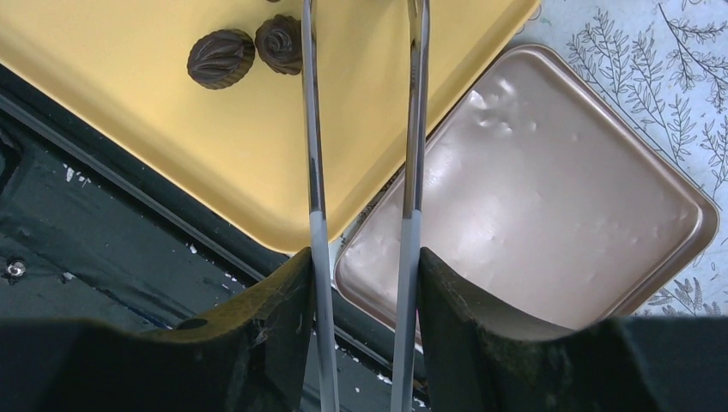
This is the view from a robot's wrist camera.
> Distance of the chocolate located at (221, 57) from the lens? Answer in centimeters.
18 centimeters
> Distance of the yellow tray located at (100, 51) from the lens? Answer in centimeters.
19 centimeters
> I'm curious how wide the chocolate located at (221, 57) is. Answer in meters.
0.03 meters
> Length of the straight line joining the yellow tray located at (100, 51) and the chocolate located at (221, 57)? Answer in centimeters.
7 centimeters
